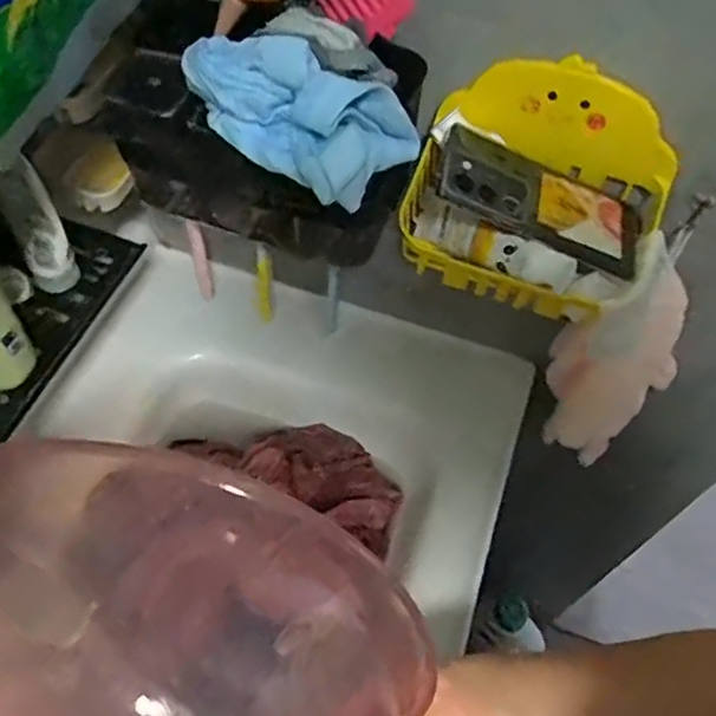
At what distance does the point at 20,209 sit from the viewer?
1.863ft

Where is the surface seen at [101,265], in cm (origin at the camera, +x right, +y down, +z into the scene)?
(-23.5, -8.5, 63.9)

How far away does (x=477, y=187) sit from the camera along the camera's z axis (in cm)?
50.5

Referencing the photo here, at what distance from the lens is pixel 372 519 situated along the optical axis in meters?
0.693

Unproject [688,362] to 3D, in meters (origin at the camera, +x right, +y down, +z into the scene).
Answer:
(0.392, 0.005, 0.828)

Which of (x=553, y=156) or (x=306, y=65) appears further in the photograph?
(x=553, y=156)

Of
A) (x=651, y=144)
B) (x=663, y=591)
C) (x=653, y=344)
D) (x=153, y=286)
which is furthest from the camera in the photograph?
(x=663, y=591)

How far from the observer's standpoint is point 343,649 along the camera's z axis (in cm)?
63.5

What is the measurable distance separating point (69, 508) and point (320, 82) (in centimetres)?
40.0

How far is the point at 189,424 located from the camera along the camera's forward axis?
0.769 meters

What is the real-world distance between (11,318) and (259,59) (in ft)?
0.872

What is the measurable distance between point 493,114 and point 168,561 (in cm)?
46.7

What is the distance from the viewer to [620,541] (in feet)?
3.635

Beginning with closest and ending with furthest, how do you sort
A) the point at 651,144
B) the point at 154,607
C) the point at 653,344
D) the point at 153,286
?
1. the point at 651,144
2. the point at 154,607
3. the point at 653,344
4. the point at 153,286

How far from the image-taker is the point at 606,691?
44.8cm

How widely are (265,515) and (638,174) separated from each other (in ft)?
1.426

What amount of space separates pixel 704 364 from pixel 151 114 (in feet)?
2.181

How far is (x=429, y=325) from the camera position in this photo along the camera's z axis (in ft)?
2.576

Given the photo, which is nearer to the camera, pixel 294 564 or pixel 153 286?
pixel 294 564

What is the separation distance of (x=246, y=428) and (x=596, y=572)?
700 millimetres

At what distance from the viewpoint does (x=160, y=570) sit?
609 millimetres

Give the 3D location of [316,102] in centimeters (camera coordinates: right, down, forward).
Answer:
(-2.6, -15.9, 43.2)

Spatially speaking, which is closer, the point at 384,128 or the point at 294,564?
the point at 384,128
